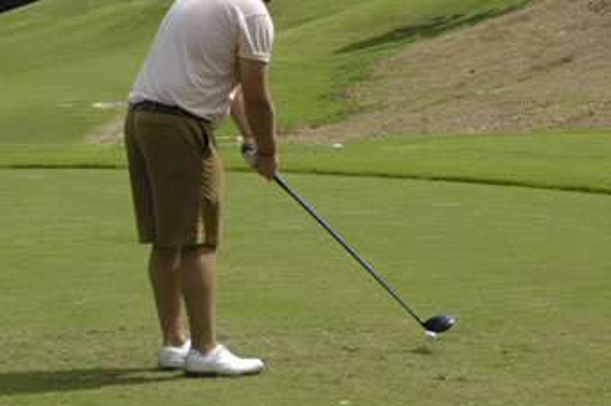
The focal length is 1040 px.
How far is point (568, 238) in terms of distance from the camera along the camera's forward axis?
26.8 feet

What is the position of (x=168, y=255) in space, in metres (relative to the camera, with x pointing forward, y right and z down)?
(5.03, -0.67, 0.26)

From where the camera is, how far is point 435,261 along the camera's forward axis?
7251 mm

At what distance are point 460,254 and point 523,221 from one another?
1.54 meters

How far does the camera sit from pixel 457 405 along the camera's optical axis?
4.20m

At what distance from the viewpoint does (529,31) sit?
3115cm

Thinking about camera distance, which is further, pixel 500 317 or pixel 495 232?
pixel 495 232

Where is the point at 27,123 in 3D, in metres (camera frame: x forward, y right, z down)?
(26.94, -7.35, -2.11)

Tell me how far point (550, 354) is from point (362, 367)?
93cm

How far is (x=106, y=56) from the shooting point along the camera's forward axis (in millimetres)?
44801

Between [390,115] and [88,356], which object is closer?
[88,356]

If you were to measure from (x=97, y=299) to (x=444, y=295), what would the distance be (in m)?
2.08

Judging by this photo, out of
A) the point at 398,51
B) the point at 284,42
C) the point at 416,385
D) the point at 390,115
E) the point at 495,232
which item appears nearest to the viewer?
the point at 416,385

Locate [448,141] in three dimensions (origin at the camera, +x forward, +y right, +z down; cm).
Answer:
(1729, 235, -103)

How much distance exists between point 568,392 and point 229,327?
1.94 metres

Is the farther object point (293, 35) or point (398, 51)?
point (293, 35)

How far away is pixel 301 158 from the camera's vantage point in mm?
13972

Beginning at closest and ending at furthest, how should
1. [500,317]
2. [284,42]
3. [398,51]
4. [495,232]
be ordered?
1. [500,317]
2. [495,232]
3. [398,51]
4. [284,42]

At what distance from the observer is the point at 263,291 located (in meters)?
6.46

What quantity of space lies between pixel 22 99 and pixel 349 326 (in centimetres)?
2751

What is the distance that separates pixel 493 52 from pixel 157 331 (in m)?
25.8

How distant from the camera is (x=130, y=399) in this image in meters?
4.23

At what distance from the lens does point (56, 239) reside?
25.6 feet
